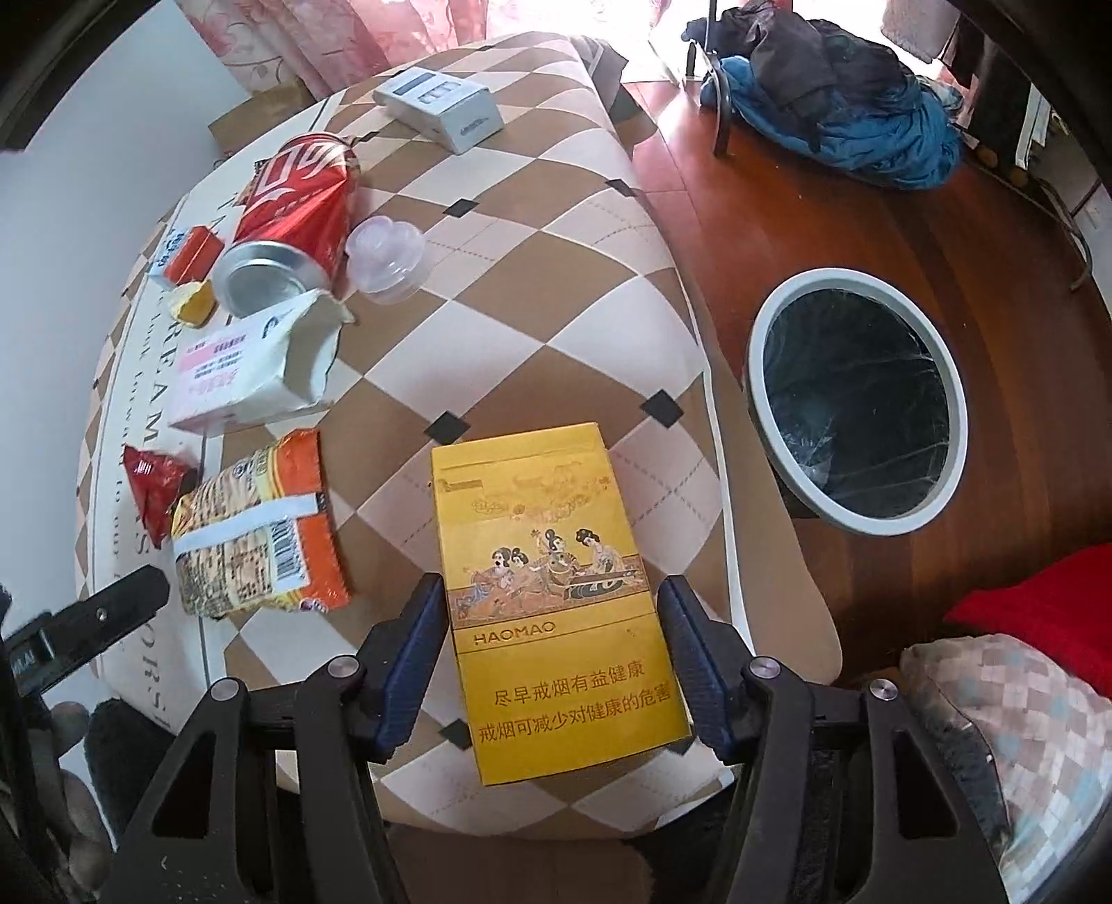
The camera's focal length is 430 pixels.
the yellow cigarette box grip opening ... 54mm
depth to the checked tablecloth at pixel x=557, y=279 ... 170mm
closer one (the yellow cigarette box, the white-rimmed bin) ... the yellow cigarette box
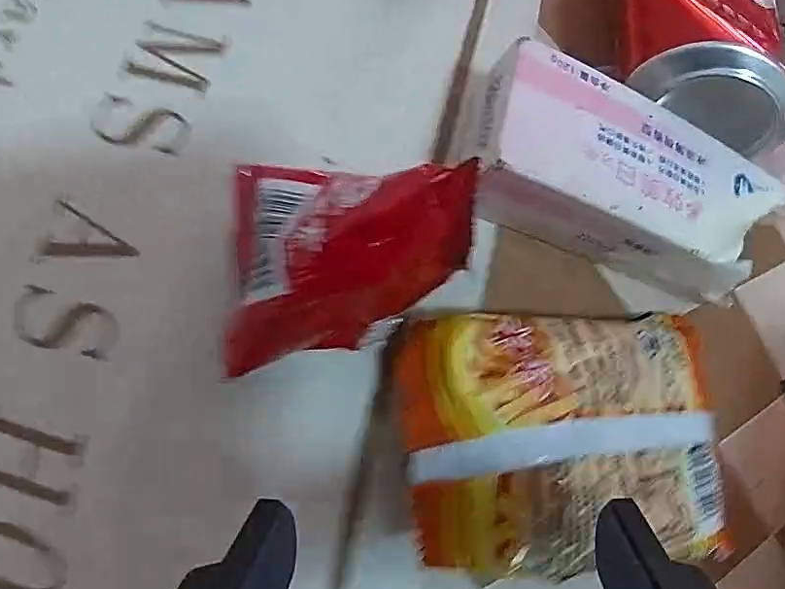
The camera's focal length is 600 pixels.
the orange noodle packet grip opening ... 68mm
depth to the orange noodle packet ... 146mm
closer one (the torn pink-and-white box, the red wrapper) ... the red wrapper
